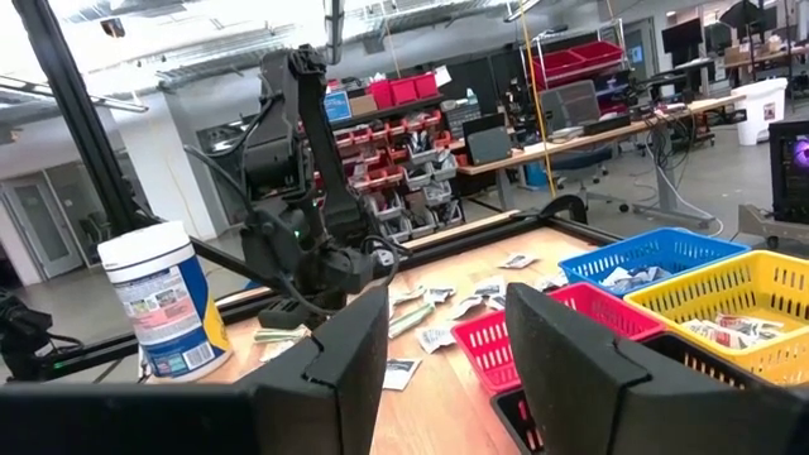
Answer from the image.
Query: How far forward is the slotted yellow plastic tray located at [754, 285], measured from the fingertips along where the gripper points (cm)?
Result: 25.1 cm
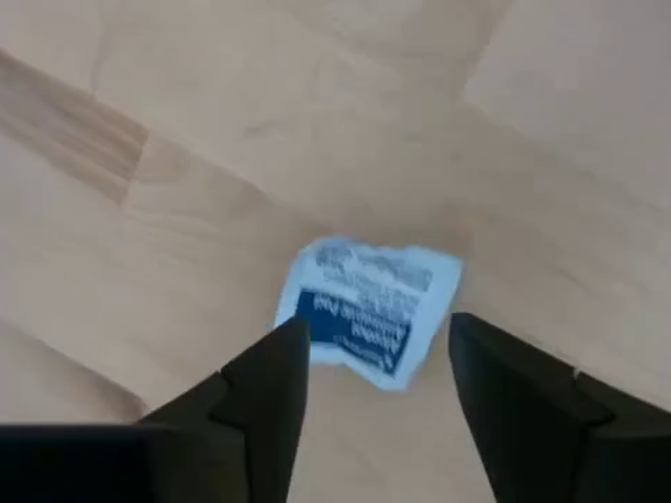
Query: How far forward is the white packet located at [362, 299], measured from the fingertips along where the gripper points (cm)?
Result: 1.7 cm
